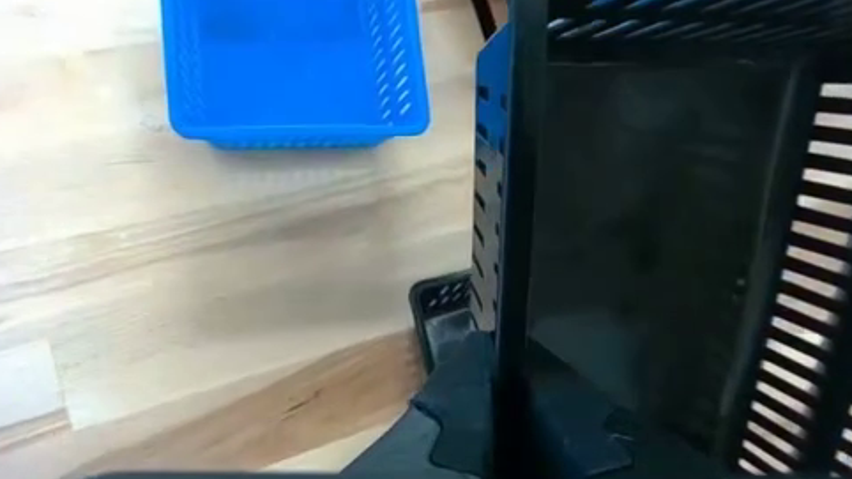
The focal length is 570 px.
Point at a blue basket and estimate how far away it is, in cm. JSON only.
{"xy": [292, 23], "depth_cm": 31.9}
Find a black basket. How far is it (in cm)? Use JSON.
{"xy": [746, 144], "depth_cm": 18.0}
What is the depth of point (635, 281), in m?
0.185
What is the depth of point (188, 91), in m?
0.260
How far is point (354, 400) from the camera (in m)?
0.303
